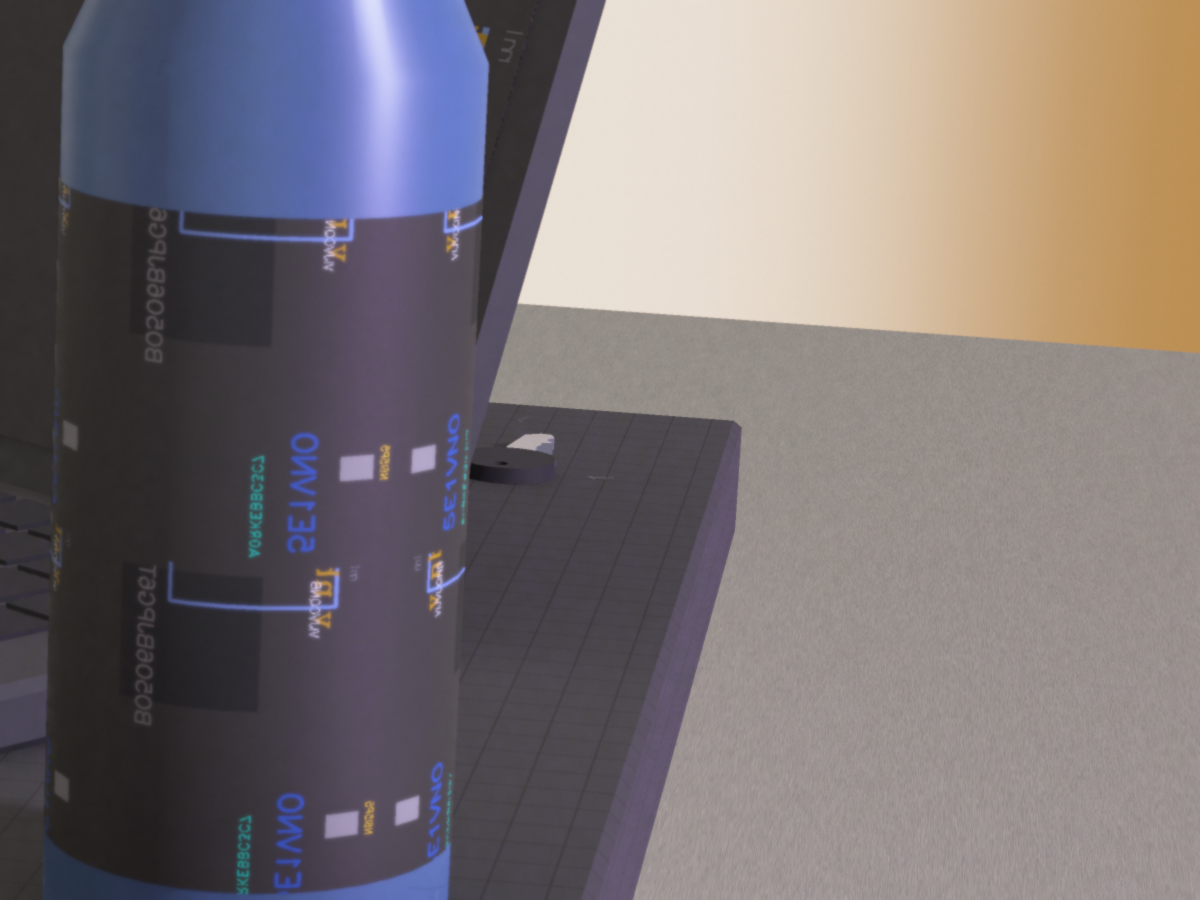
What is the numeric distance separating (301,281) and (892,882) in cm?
224.9

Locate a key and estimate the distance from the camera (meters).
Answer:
[515,461], 0.819 meters

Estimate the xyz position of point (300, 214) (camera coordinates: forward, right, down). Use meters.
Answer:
(0.478, -0.039, -0.031)

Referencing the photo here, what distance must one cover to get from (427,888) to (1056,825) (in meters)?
2.37

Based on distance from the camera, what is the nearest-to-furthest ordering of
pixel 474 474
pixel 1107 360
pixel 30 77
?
pixel 30 77 → pixel 474 474 → pixel 1107 360

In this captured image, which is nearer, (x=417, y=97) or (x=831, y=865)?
(x=417, y=97)

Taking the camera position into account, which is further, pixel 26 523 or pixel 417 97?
pixel 26 523

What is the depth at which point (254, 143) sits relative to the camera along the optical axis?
47.5 cm

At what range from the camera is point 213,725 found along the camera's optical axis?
19.39 inches

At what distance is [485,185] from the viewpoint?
2.223 ft

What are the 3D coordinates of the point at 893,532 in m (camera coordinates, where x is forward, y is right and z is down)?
(3.766, 0.303, 0.085)

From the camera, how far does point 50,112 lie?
752 millimetres

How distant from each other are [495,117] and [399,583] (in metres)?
0.20

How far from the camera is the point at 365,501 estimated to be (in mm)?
490

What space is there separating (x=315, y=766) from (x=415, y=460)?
0.04 m

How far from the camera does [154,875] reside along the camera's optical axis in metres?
0.50

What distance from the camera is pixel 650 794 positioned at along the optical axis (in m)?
0.66

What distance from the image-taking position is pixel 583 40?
67.8cm
